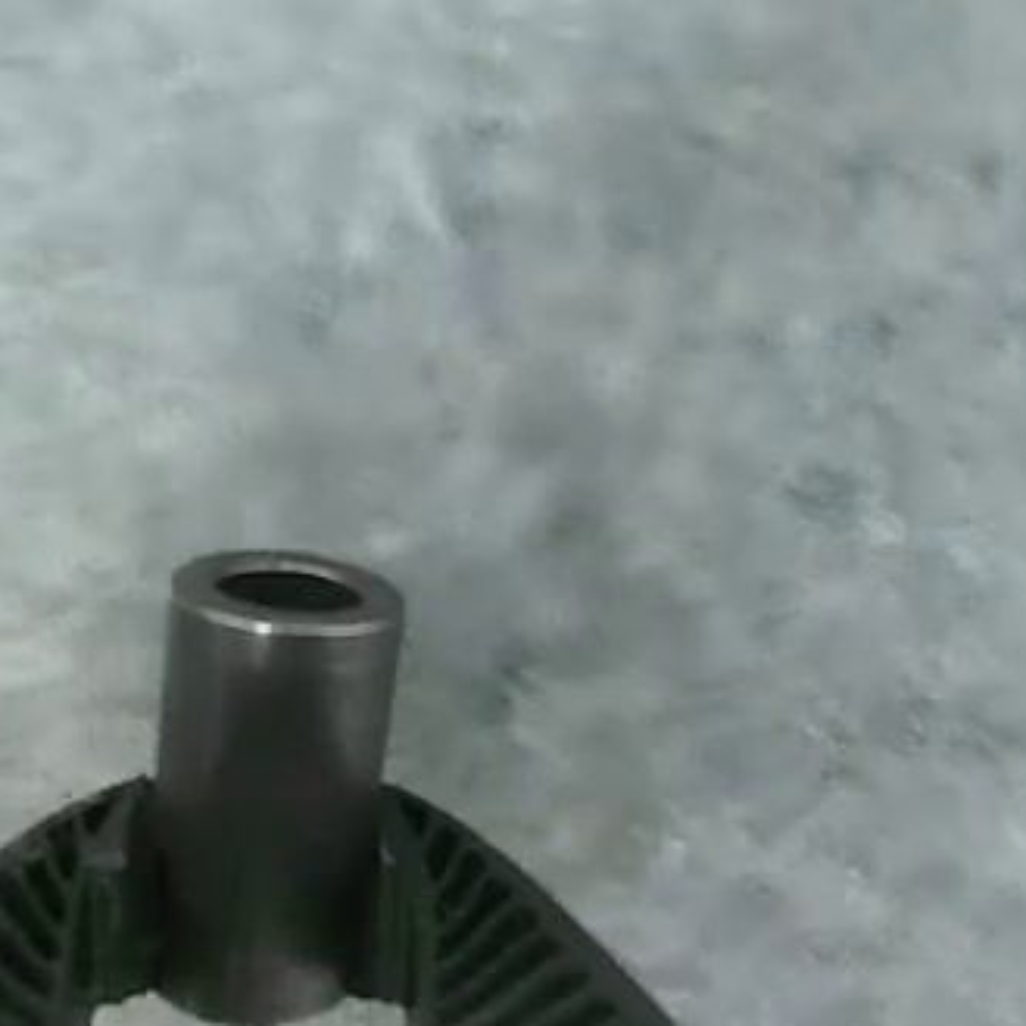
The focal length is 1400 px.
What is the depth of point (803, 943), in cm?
14.6
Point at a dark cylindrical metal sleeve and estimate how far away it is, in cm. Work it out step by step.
Pixel: (282, 637)
Opposite edges: (246, 1025), (292, 553)
Size in pixels = sqrt((292 - 246)**2 + (1025 - 553)**2) = 474 px
True size ~ 4.0 cm
Depth = focal length * true size / size in pixels = 1400 * 4.0 / 474 = 11.8 cm
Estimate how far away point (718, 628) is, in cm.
14.1
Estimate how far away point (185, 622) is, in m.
0.112
